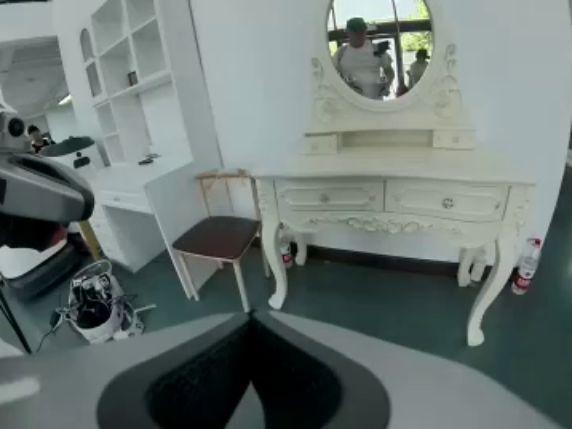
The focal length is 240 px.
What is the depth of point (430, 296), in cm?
101.8
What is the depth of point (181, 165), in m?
1.270
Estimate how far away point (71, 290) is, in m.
1.247
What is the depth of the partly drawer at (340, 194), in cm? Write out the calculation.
Actual size ~ 37.7 cm
Opposite edges: (277, 194), (382, 194)
Size in pixels = 382 - 277 = 105 px
Depth = focal length * actual size / size in pixels = 240 * 37.7 / 105 = 86.2 cm
